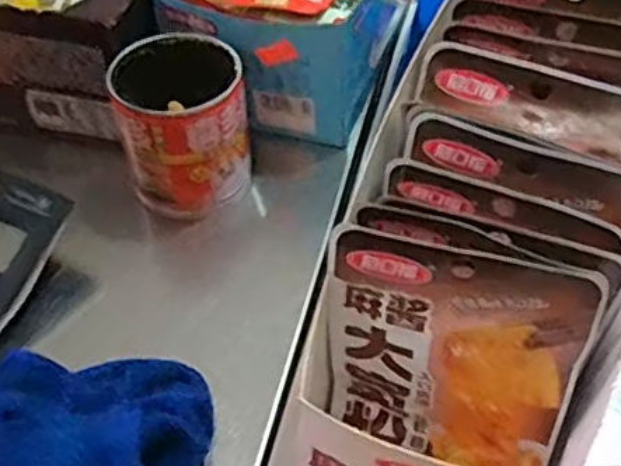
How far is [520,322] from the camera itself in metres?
0.254

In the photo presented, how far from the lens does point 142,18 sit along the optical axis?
41.7cm

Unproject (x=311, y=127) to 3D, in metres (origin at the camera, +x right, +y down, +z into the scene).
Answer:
(0.001, -0.060, 0.456)

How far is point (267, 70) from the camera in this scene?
16.76 inches

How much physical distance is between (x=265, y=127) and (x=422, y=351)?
0.219 m

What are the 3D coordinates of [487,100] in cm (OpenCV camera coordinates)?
(6.6, -4.9, 29.5)

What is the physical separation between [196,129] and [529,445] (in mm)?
207

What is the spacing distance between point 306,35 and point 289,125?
0.059 metres

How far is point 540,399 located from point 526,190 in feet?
0.243

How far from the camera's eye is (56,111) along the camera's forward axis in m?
0.449

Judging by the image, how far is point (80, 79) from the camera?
0.429 m

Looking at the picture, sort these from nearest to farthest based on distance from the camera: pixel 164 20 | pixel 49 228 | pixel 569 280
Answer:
pixel 569 280 < pixel 49 228 < pixel 164 20

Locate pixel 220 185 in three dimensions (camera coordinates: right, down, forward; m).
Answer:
(-0.045, -0.024, 0.418)

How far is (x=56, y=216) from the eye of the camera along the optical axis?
0.388 m

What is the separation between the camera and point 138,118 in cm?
39.2

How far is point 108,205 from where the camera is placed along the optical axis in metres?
0.447

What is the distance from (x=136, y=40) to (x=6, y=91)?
89 millimetres

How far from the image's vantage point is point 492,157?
27.3cm

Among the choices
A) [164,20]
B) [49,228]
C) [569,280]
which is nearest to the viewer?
[569,280]

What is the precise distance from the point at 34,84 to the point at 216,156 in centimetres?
11.5

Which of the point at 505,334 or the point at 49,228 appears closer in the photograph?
the point at 505,334
